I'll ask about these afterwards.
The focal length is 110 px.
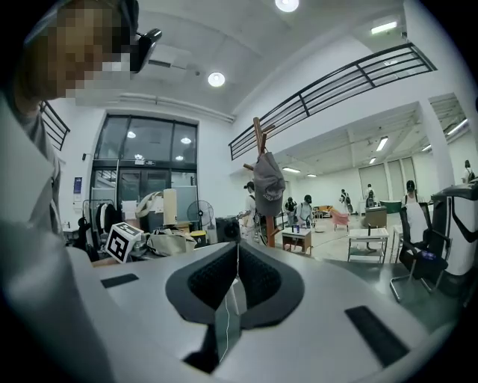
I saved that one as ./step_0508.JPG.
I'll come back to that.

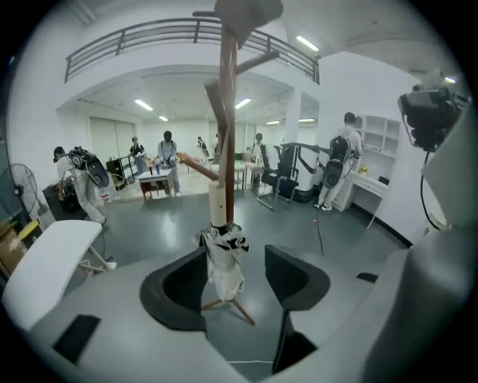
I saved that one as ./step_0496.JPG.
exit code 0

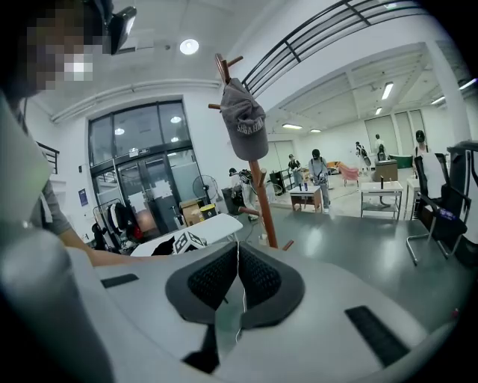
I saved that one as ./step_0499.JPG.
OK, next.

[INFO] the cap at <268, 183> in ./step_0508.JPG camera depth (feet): 1.2
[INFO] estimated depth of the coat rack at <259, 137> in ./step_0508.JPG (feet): 1.6
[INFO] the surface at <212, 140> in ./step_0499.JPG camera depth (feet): 11.9
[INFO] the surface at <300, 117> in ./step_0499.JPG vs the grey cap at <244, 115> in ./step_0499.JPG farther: surface at <300, 117> in ./step_0499.JPG
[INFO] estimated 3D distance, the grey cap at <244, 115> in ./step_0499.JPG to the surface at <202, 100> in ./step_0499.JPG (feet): 14.9
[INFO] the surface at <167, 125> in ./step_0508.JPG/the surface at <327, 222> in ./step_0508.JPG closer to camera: surface at <167, 125> in ./step_0508.JPG
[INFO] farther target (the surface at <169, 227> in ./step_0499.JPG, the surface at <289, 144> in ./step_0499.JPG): surface at <289, 144> in ./step_0499.JPG
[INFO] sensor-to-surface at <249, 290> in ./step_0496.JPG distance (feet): 2.4
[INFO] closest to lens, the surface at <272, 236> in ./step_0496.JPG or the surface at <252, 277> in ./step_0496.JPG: surface at <252, 277> in ./step_0496.JPG
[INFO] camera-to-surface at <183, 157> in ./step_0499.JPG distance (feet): 11.1
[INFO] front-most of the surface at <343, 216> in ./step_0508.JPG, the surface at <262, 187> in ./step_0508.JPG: surface at <262, 187> in ./step_0508.JPG
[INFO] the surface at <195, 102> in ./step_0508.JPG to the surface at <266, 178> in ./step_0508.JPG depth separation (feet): 10.3
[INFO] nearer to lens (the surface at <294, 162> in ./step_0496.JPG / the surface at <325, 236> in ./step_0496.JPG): surface at <325, 236> in ./step_0496.JPG
